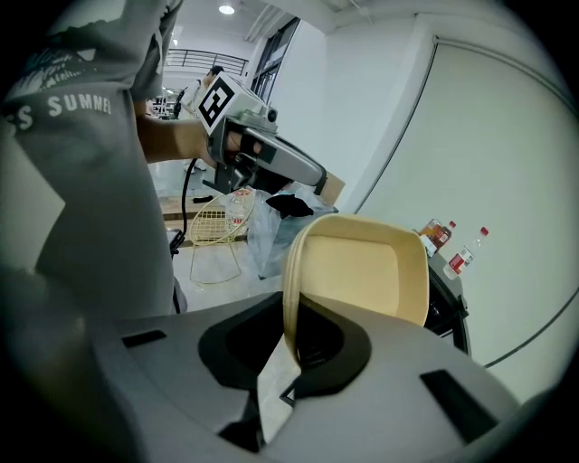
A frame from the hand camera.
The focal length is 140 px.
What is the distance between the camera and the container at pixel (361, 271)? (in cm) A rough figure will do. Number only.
15
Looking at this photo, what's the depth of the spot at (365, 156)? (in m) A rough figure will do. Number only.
0.85
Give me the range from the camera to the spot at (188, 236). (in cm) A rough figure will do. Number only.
126
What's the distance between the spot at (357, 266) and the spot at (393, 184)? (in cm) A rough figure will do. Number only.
113
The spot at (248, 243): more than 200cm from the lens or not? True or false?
False.
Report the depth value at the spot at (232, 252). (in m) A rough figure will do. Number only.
1.43
